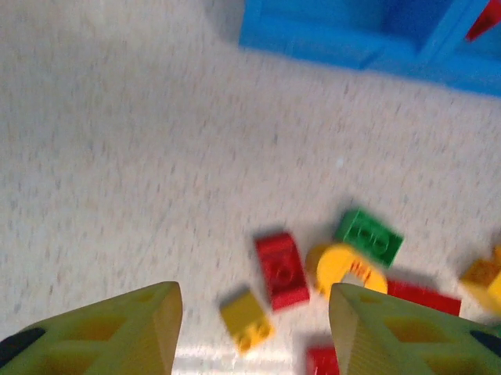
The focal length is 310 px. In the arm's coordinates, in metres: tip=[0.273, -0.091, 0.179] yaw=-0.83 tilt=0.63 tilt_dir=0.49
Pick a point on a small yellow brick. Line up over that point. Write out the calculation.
Small yellow brick: pixel (246, 319)
Going straight down, the gripper lands at: (221, 253)
Offset right in the image: about 0.020 m
Offset up in the image: about -0.048 m
Image right, in the arm's axes = (cos(yaw), sin(yaw)) = (cos(-0.83), sin(-0.83)) = (0.675, -0.738)
Image up, in the arm's axes = (-sin(yaw), cos(yaw)) = (0.738, 0.675)
Move = offset right * image right + offset up * image up = 0.020 * (0.675, -0.738) + (-0.048) * (0.738, 0.675) = (-0.022, -0.047) m
Goal = tip + move = (0.273, -0.091) + (-0.022, -0.047) = (0.251, -0.138) m
Distance to move = sqrt((-0.022)^2 + (-0.047)^2) = 0.052 m
Lined up to begin with (within 0.02 m)? 0.052 >= 0.02, so no
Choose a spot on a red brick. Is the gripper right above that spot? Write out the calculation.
Red brick: pixel (282, 269)
Going straight down, the gripper lands at: (221, 253)
Offset right in the image: about 0.049 m
Offset up in the image: about -0.012 m
Image right, in the arm's axes = (cos(yaw), sin(yaw)) = (cos(-0.83), sin(-0.83)) = (0.675, -0.738)
Image up, in the arm's axes = (-sin(yaw), cos(yaw)) = (0.738, 0.675)
Move = offset right * image right + offset up * image up = 0.049 * (0.675, -0.738) + (-0.012) * (0.738, 0.675) = (0.024, -0.044) m
Goal = tip + move = (0.273, -0.091) + (0.024, -0.044) = (0.297, -0.135) m
Distance to move = sqrt(0.024^2 + (-0.044)^2) = 0.050 m
Lined up (within 0.02 m)? 0.050 >= 0.02, so no
